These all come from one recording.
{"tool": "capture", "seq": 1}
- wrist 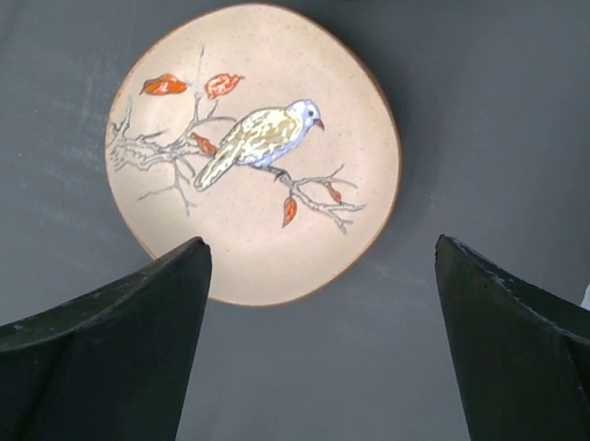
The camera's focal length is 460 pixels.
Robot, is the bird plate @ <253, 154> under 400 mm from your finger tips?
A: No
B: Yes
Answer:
B: Yes
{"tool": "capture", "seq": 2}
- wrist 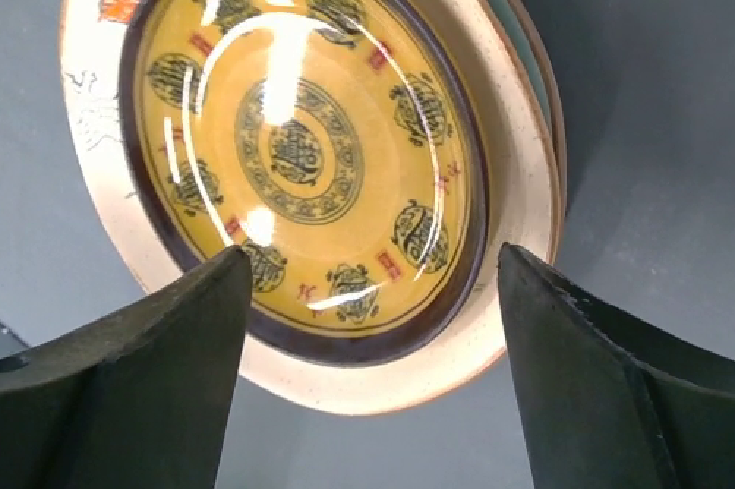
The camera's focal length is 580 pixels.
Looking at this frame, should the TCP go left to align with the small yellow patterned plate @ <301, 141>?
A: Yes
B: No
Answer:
A: Yes
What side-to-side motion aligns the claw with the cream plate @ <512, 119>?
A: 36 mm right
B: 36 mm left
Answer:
A: 36 mm right
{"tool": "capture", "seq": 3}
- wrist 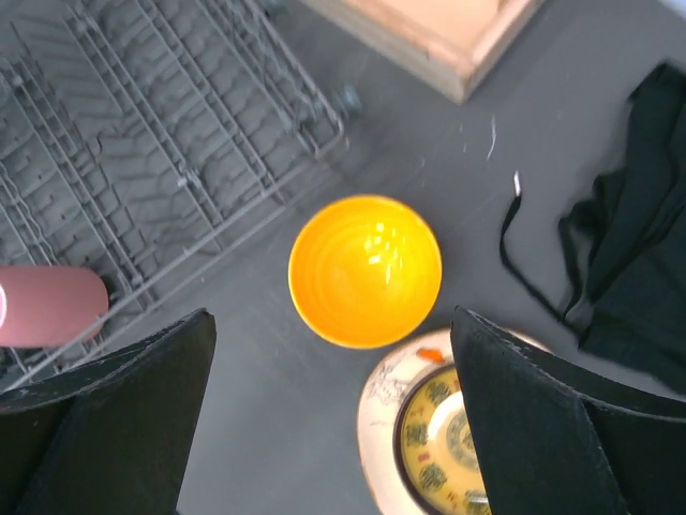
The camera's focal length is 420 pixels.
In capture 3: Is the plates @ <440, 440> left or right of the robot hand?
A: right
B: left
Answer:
A: right
